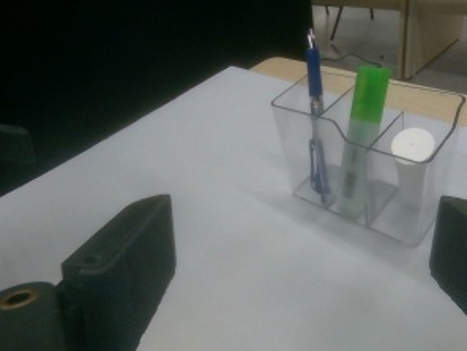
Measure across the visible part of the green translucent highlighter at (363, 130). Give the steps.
True size ≈ 12.1 cm
Edges: (349, 217), (375, 67)
Size in pixels = √((375 - 349)² + (217 - 67)²) = 152 px
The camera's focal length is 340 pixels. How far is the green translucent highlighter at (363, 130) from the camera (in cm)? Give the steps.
Distance = focal length × true size / size in pixels = 340 × 12.1 / 152 = 27.1 cm
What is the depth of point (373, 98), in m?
0.254
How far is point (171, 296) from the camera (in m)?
0.279
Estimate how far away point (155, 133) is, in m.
0.480
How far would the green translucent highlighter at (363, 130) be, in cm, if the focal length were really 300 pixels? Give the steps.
Distance = focal length × true size / size in pixels = 300 × 12.1 / 152 = 23.9 cm
